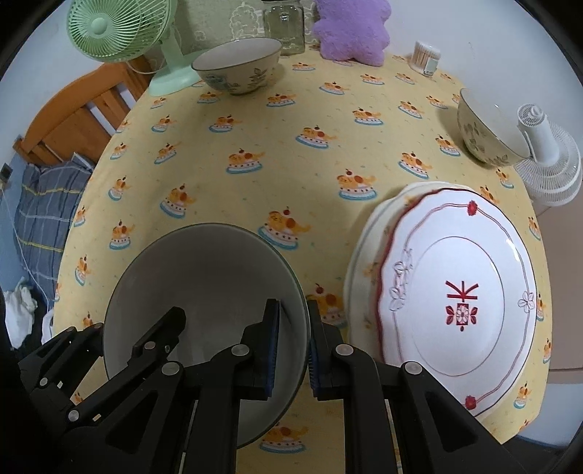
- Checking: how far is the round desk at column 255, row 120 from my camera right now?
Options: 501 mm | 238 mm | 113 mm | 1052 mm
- 238 mm
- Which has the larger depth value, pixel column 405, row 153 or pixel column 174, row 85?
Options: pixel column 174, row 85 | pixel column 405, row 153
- pixel column 174, row 85
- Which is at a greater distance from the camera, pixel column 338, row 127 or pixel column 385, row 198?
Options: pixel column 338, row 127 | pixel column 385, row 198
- pixel column 338, row 127
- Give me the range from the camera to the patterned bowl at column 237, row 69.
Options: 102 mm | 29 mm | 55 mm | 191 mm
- 191 mm
